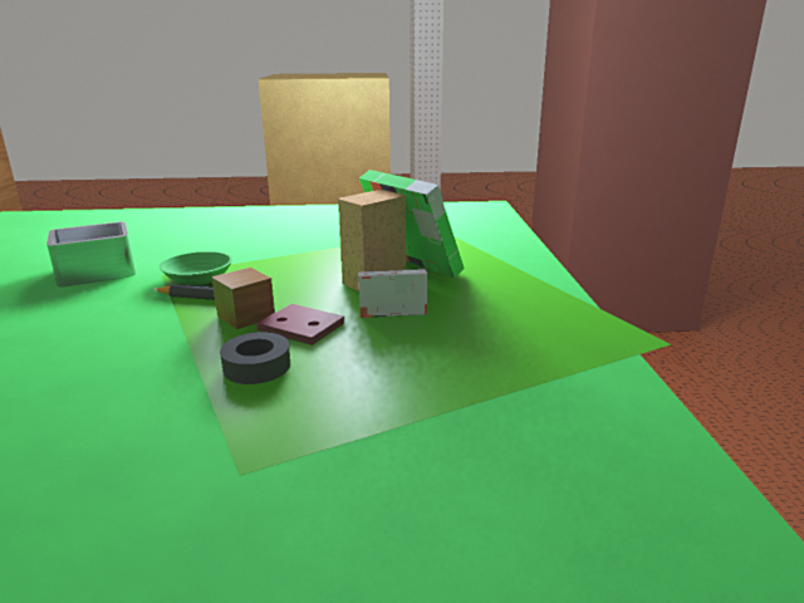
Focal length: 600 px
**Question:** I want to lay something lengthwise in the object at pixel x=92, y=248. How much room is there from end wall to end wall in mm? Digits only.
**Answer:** 74

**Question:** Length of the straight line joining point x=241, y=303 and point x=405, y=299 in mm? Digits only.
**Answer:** 160

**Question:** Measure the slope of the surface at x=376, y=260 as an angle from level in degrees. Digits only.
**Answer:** 90

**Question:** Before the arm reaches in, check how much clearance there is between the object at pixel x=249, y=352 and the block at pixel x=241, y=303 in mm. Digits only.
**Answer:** 53

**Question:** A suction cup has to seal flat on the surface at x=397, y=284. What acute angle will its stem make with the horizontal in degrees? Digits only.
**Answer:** 0

